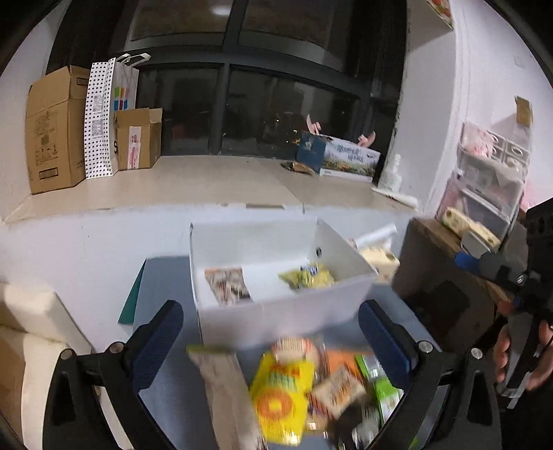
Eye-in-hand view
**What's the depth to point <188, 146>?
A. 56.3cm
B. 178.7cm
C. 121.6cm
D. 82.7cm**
D. 82.7cm

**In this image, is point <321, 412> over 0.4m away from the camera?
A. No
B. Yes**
A. No

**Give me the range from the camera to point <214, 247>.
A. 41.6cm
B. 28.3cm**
A. 41.6cm

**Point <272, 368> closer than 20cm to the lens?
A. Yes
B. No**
B. No

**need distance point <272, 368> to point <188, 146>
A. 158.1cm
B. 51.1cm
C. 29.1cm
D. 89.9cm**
D. 89.9cm

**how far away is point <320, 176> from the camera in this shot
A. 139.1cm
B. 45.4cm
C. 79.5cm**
C. 79.5cm

